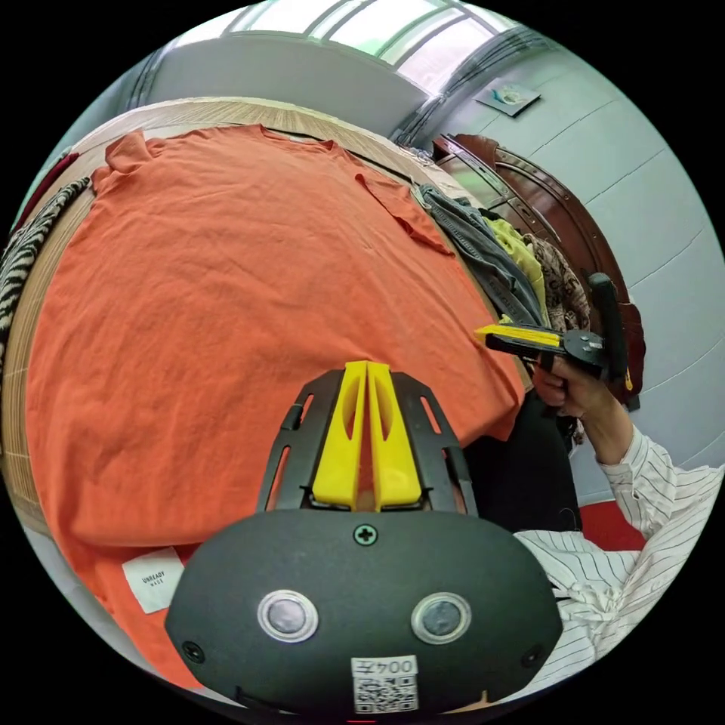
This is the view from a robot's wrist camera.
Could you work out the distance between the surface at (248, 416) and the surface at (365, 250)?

24.1 centimeters

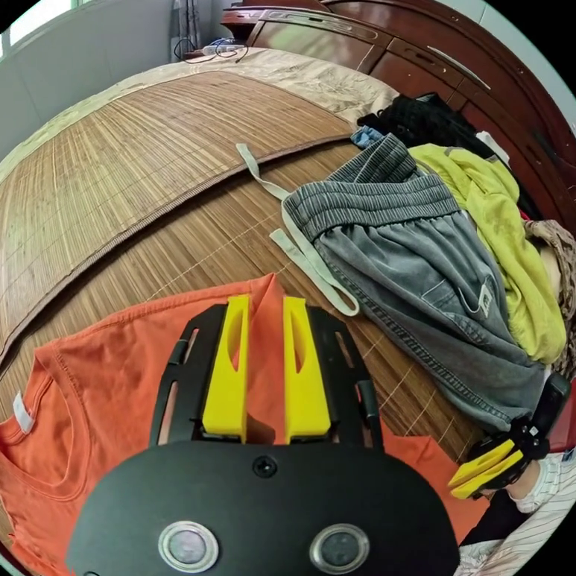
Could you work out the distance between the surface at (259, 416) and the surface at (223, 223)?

20.2 centimeters

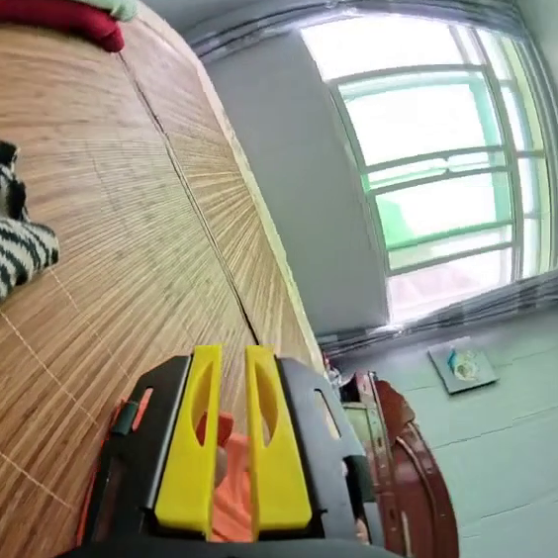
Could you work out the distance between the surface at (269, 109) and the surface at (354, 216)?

100.0 centimeters

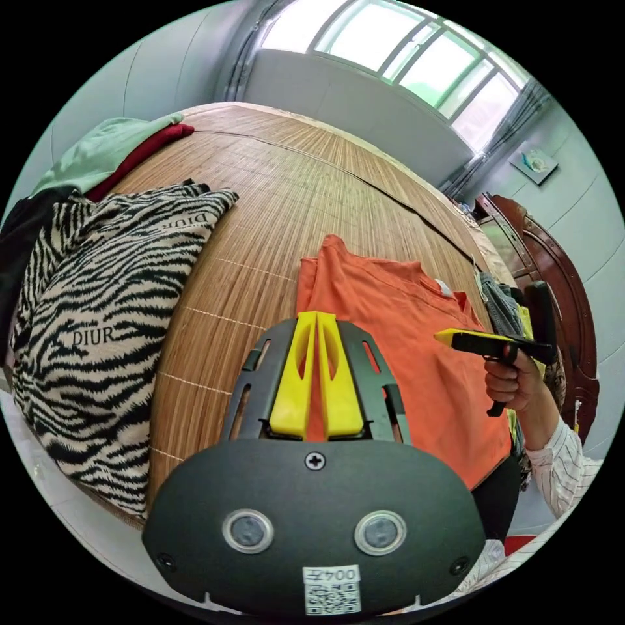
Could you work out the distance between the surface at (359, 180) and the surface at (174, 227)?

51.7 centimeters

